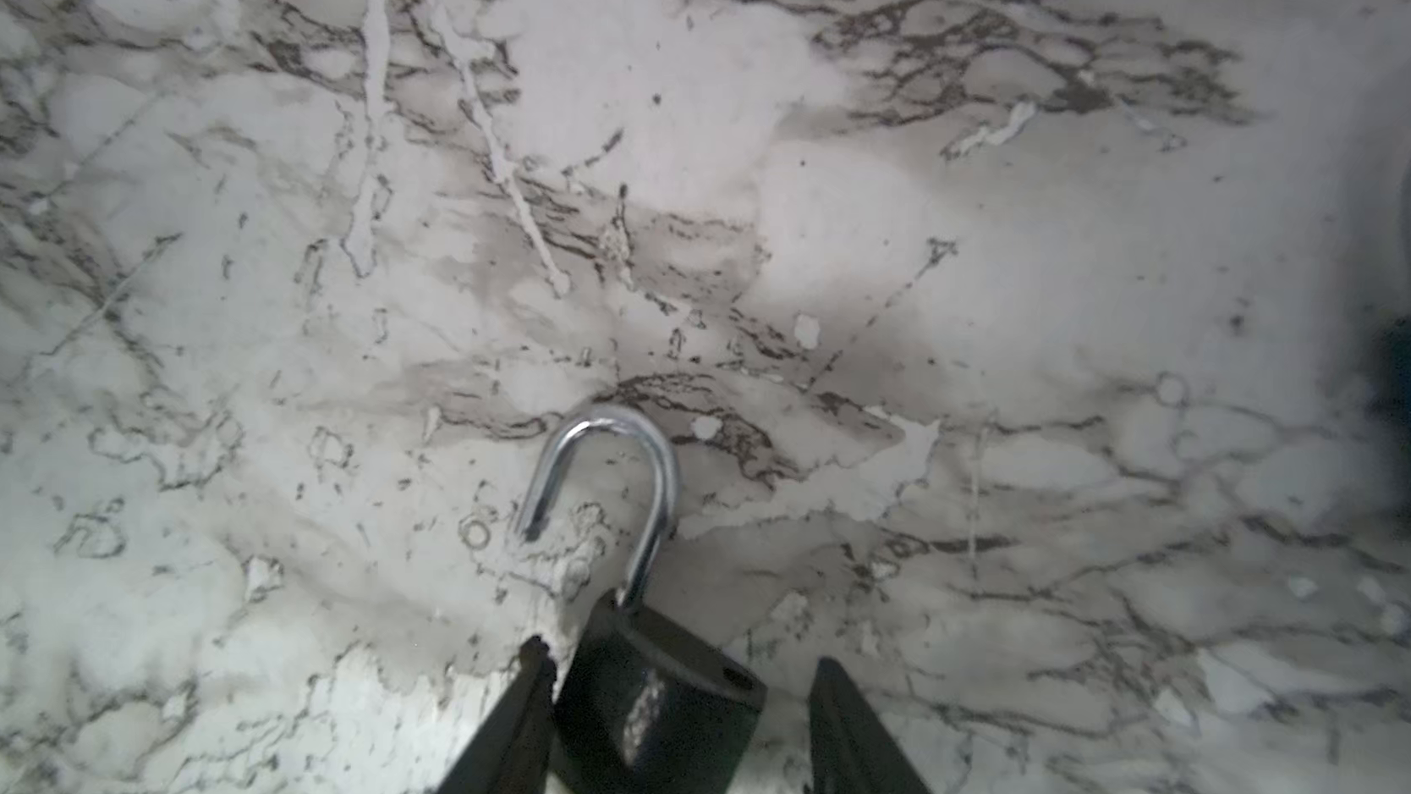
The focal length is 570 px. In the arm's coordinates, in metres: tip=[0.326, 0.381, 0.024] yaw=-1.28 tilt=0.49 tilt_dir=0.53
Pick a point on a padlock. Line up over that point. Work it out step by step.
Padlock: pixel (652, 727)
Going straight down, the gripper lands at: (686, 693)
Error right in the picture ≈ -0.003 m
Error up in the picture ≈ 0.001 m
Picture right, in the arm's axes = (cos(yaw), sin(yaw)) = (cos(-1.28), sin(-1.28)) = (0.287, -0.958)
Picture up, in the arm's axes = (-sin(yaw), cos(yaw)) = (0.958, 0.287)
Move = error right · picture right + error up · picture up = -0.003 · (0.287, -0.958) + 0.001 · (0.958, 0.287) = (0.000, 0.003) m
Goal = tip + move = (0.326, 0.381) + (0.000, 0.003) = (0.326, 0.384) m
Length of the move = √(0.000² + 0.003²) = 0.003 m
Already lined up (within 0.02 m)? 0.003 < 0.02, so yes
